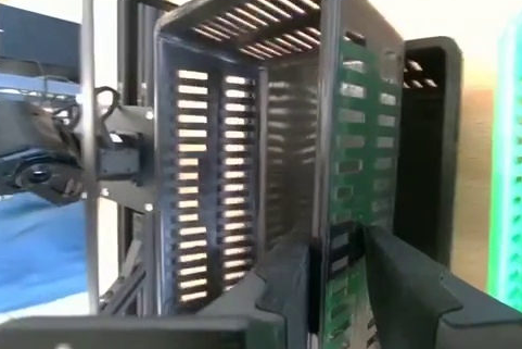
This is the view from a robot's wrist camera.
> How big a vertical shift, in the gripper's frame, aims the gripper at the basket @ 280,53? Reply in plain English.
Looks like 5.2cm up.
